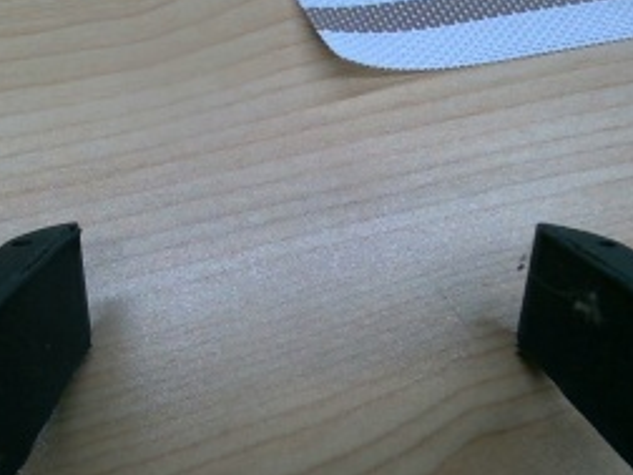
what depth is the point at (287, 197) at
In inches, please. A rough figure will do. 5 in
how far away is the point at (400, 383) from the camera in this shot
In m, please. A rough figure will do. 0.10 m
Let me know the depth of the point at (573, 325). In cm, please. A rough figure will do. 9 cm
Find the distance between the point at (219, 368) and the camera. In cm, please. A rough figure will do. 10 cm
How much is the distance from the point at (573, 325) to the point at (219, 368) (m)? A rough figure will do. 0.06 m
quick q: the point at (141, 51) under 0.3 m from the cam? Yes
